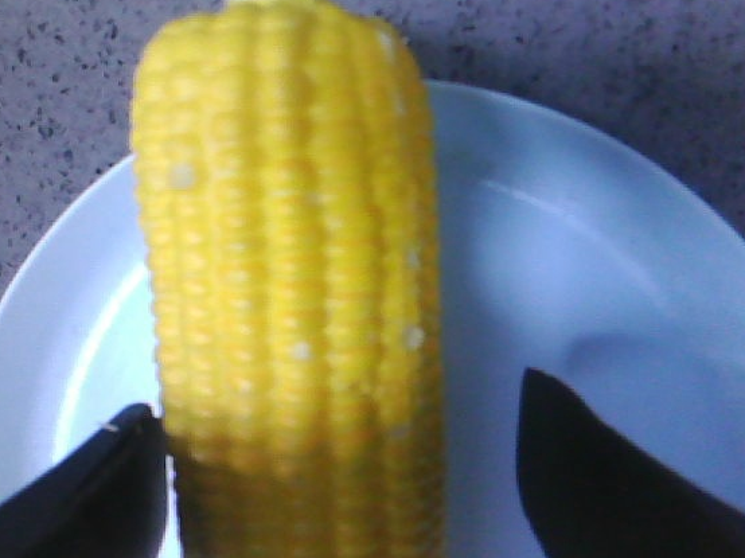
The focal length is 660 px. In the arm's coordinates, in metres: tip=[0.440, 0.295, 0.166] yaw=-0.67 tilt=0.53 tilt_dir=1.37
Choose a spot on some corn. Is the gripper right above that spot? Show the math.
Corn: pixel (281, 140)
Where the gripper would land: (350, 447)
Error right in the image ≈ -0.002 m
Error up in the image ≈ 0.047 m
Image right, in the arm's axes = (cos(yaw), sin(yaw)) = (cos(-0.67), sin(-0.67)) = (0.784, -0.621)
Image up, in the arm's axes = (-sin(yaw), cos(yaw)) = (0.621, 0.784)
Move = error right × image right + error up × image up = -0.002 × (0.784, -0.621) + 0.047 × (0.621, 0.784) = (0.028, 0.038) m
Goal = tip + move = (0.440, 0.295) + (0.028, 0.038) = (0.468, 0.333) m
Distance to move = √(0.028² + 0.038²) = 0.047 m
Lined up (within 0.02 m)? 0.047 ≥ 0.02, so no
